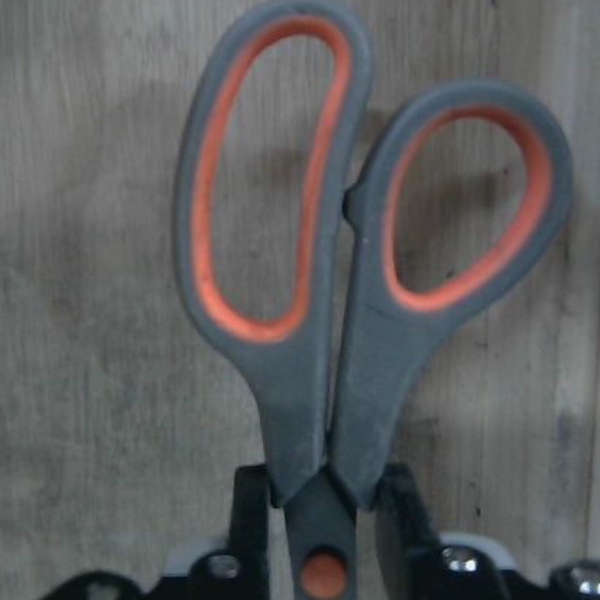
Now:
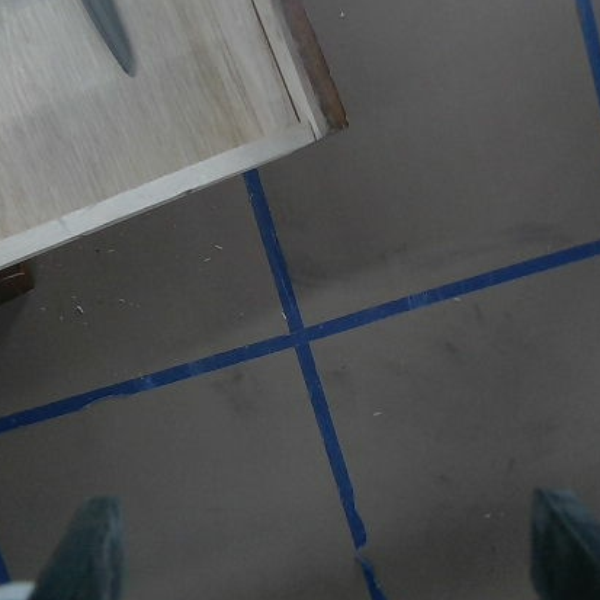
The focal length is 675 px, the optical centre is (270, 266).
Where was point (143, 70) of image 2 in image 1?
out of view
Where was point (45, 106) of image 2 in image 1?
out of view
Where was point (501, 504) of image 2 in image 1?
out of view
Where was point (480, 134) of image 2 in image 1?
out of view
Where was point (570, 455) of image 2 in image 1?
out of view
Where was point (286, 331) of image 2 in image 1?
out of view
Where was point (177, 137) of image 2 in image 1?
out of view
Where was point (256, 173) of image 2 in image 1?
out of view
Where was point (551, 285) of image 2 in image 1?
out of view
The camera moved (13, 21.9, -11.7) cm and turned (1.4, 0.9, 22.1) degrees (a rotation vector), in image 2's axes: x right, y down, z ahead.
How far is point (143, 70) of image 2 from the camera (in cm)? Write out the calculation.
In image 1: out of view, so can't triangulate
Estimated depth ≈ 31.1 cm
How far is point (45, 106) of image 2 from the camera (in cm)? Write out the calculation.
In image 1: out of view, so can't triangulate
Estimated depth ≈ 30.6 cm
